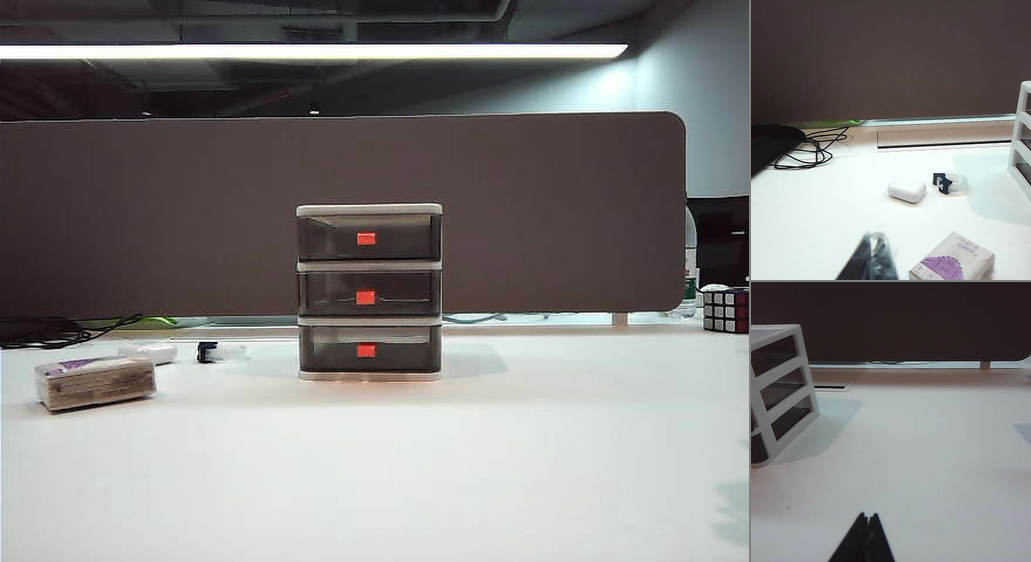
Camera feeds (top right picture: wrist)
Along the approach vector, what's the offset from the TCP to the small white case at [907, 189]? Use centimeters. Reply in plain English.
The forward offset of the small white case at [907, 189] from the gripper's fingertips along the gripper's pointing direction is 25.5 cm.
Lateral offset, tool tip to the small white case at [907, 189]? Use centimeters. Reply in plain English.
Lining my fingers up with the small white case at [907, 189] takes a sideways move of 1.8 cm to the right.
